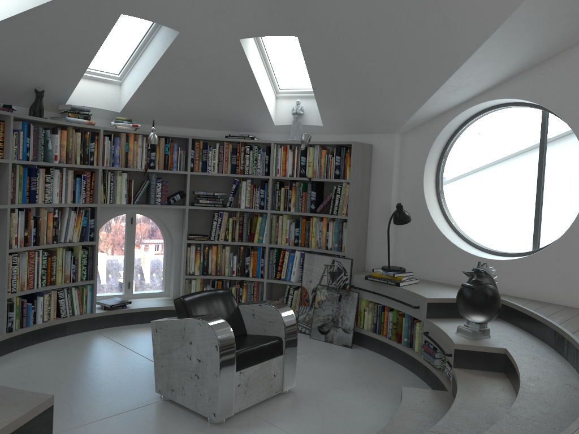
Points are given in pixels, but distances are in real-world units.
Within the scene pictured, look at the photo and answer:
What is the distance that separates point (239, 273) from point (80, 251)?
1.69 metres

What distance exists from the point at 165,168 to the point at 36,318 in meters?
1.93

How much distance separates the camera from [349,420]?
11.2 feet

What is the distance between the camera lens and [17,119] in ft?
14.6

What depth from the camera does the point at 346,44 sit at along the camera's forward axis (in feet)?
14.3

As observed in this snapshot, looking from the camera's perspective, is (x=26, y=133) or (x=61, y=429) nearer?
(x=61, y=429)

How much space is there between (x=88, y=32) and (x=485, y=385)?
404 centimetres

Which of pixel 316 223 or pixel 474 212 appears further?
pixel 474 212

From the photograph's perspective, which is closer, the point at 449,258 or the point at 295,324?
the point at 295,324

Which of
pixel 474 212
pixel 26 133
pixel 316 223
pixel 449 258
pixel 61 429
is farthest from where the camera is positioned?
pixel 474 212

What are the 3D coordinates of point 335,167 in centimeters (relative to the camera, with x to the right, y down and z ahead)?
(48, -36, 530)

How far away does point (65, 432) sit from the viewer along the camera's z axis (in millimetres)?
3055

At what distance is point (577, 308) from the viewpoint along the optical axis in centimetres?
409

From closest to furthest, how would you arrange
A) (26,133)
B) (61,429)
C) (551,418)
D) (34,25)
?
(551,418) → (61,429) → (34,25) → (26,133)

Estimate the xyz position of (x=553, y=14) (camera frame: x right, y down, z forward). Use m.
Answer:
(1.87, -1.33, 3.54)

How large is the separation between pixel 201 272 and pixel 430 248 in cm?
249

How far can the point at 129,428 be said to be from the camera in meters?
3.14

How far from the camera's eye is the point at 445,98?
15.0 ft

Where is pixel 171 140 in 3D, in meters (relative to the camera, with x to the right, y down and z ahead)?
(-1.29, -0.67, 5.45)

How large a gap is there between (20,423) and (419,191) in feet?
13.5

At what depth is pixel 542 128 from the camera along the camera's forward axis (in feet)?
67.0

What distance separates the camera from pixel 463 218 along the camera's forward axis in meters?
24.3

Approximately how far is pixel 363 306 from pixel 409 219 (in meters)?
1.00
